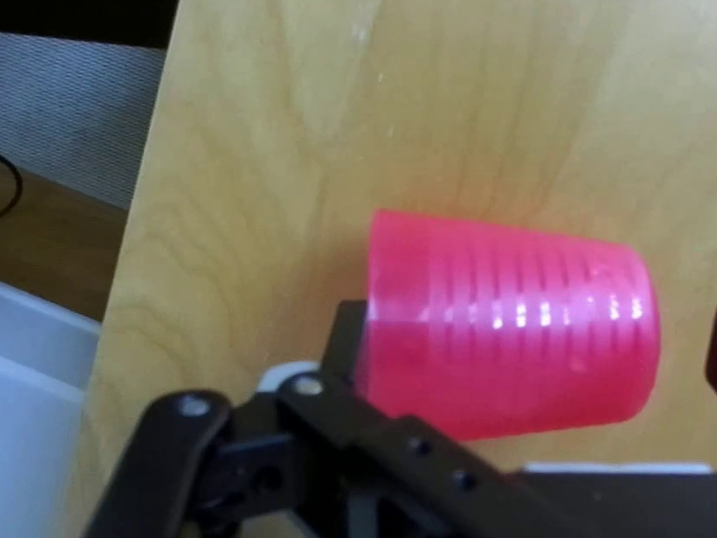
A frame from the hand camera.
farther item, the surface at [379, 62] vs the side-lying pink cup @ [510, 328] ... The surface at [379, 62].
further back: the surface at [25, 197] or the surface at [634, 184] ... The surface at [25, 197].
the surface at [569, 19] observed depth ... 203 millimeters.
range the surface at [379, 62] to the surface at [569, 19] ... 65 millimeters.
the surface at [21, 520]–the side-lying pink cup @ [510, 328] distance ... 984 millimeters.
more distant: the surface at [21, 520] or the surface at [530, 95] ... The surface at [21, 520].
